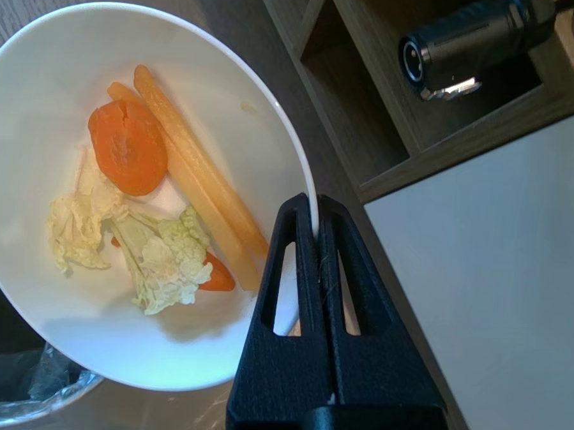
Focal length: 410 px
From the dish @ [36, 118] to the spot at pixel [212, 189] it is 3 inches.
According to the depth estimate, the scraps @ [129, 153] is 6 inches from the camera.
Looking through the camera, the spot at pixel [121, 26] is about 5 inches away.
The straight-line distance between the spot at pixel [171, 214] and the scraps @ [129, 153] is 1 inch.
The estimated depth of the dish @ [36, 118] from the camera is 6 inches.
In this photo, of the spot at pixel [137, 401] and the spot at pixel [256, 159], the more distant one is the spot at pixel [137, 401].
